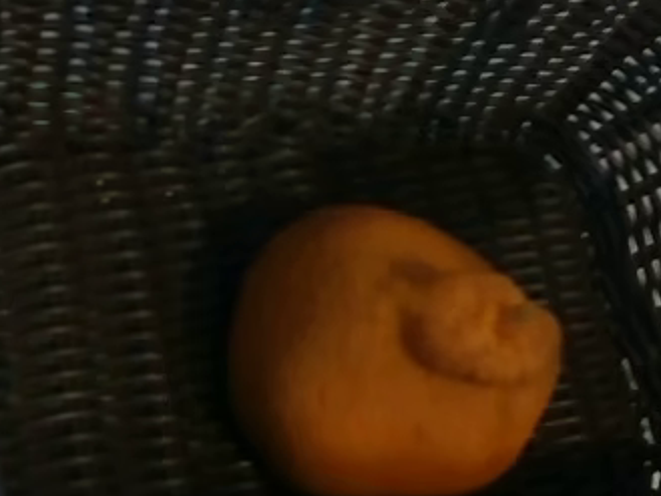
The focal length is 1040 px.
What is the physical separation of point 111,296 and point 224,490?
0.141 feet

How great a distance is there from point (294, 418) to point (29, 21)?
84 mm

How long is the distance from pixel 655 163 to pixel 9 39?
14.1 centimetres

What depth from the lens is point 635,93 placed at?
0.238 metres

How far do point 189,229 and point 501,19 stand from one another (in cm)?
7.7

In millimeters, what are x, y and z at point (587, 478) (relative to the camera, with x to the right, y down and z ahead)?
(56, 50, 227)

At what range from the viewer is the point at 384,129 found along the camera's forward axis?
9.19 inches

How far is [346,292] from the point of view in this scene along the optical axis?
18.5 cm

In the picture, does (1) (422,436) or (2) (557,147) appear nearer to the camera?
(1) (422,436)

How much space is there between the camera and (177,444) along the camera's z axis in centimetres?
19.5

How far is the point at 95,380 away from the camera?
193mm

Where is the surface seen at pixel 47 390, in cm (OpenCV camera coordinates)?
(-5.2, 2.6, 18.8)

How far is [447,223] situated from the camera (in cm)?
23.5

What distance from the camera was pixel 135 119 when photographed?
209mm

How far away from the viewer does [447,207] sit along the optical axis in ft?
0.774

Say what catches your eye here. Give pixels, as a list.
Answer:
- orange (388, 354)
